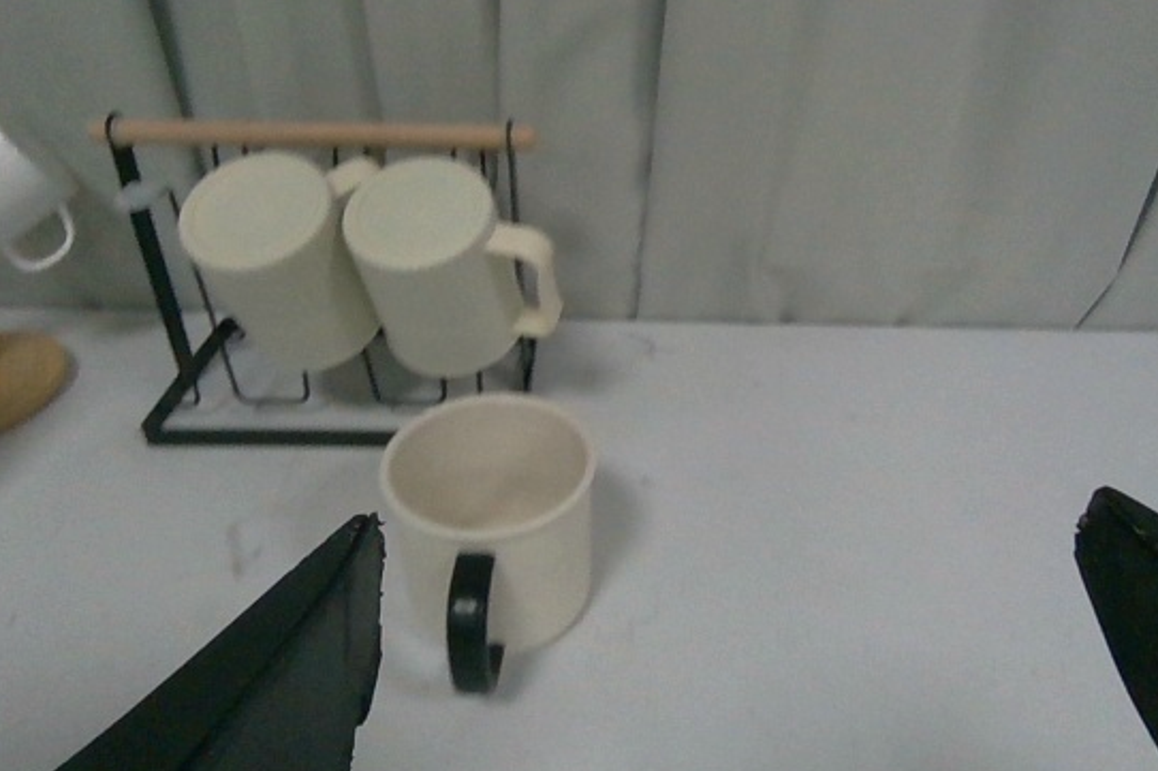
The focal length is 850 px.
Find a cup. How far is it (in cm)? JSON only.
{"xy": [486, 479], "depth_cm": 44.2}
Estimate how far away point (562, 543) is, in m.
0.36
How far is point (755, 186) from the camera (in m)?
0.55
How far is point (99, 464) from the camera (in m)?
0.49
